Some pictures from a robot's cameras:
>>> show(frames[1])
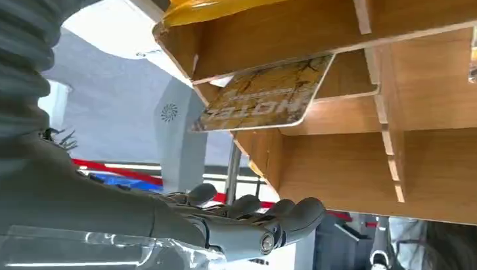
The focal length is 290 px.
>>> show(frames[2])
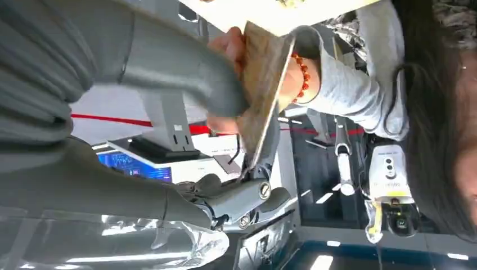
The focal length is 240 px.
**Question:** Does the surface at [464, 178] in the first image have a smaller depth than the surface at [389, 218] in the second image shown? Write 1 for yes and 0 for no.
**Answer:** 1

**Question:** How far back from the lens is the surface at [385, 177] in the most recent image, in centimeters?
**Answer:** About 153.5 cm.

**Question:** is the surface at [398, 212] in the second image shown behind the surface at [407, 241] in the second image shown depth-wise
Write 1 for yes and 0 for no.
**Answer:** 0

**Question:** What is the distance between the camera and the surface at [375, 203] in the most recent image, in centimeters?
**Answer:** About 161.5 cm.

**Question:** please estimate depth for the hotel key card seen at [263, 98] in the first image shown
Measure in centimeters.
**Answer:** About 11.4 cm.

